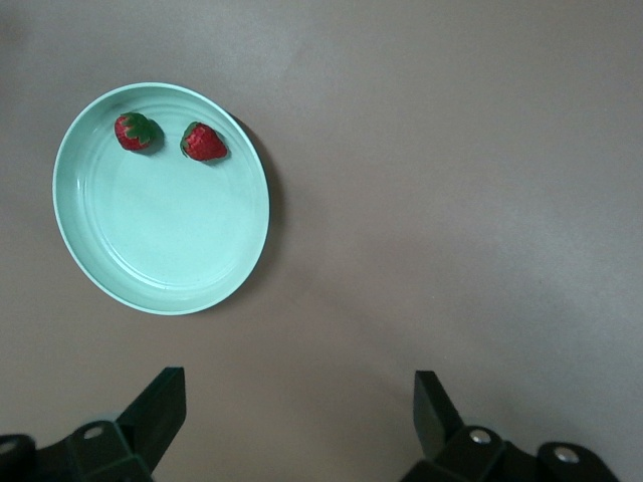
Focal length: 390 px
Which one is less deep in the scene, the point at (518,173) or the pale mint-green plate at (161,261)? The point at (518,173) is the nearer one.
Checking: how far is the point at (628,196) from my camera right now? Estimated at 30.7cm.
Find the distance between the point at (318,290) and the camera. The point at (318,290) sits about 35.5cm away.
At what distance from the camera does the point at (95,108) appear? The point at (95,108) sits about 32.4cm away.
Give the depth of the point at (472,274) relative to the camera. 33.4cm or so.
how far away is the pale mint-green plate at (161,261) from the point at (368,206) They're about 19.9cm apart.
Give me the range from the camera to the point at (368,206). Approximately 33.5cm.
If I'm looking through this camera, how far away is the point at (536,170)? Estimated at 31.2cm.
